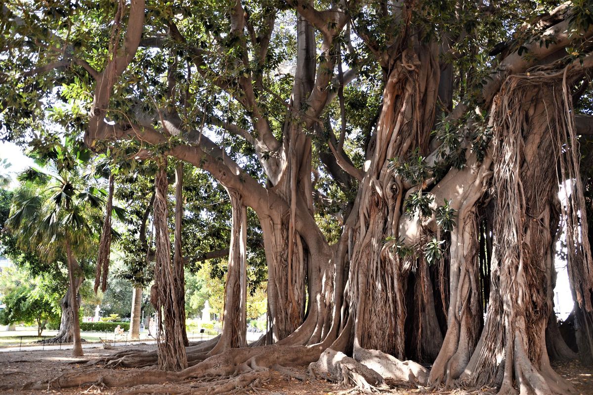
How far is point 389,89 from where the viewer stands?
7258mm

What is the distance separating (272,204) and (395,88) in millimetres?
2577

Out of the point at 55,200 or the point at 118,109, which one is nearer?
the point at 118,109

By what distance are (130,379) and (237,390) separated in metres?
1.27

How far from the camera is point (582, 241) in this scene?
5062mm

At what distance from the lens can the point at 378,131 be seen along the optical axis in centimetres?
744

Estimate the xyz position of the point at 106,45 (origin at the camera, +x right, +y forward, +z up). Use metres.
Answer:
(-2.85, 7.57, 2.28)

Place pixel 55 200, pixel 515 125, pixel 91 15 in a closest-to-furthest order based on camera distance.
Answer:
pixel 515 125 < pixel 91 15 < pixel 55 200

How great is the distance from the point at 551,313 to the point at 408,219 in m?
2.27

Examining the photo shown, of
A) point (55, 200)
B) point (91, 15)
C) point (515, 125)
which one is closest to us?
point (515, 125)

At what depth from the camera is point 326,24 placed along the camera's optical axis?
741 cm

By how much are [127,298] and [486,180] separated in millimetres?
33666

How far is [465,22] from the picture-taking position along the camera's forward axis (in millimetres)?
6594

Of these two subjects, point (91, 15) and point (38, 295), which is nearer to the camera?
point (91, 15)

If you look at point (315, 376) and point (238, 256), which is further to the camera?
point (238, 256)

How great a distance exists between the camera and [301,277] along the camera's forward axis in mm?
7949

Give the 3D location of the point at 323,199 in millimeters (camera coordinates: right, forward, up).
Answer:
(547, 10078, -35)

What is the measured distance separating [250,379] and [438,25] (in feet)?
17.1

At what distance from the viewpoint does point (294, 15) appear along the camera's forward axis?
423 inches

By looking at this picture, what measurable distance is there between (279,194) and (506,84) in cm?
387

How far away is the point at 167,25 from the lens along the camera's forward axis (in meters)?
7.49

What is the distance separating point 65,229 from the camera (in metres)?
9.77

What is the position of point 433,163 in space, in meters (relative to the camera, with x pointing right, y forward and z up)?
(1.84, 6.78, 0.45)
